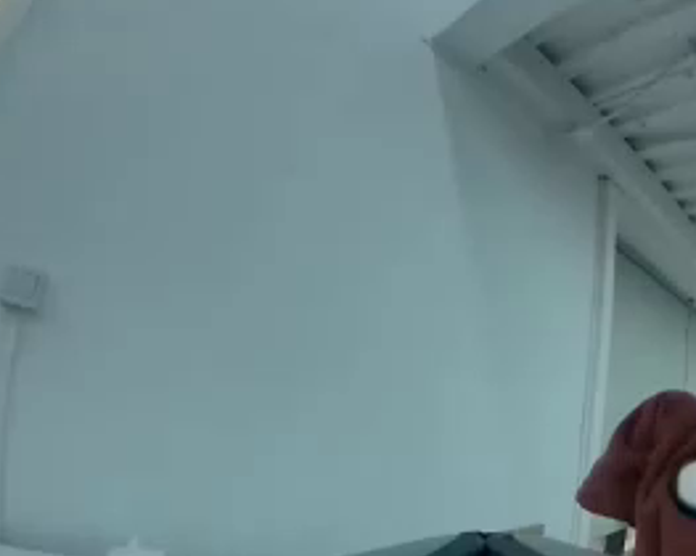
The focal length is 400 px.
range to the cloth at pixel (x=657, y=454) = 0.133 metres
range to point (x=350, y=104) = 1.136 metres
range to point (x=340, y=395) = 0.982 metres
range to point (x=662, y=456) = 0.130 metres
range to point (x=586, y=133) = 1.497 metres
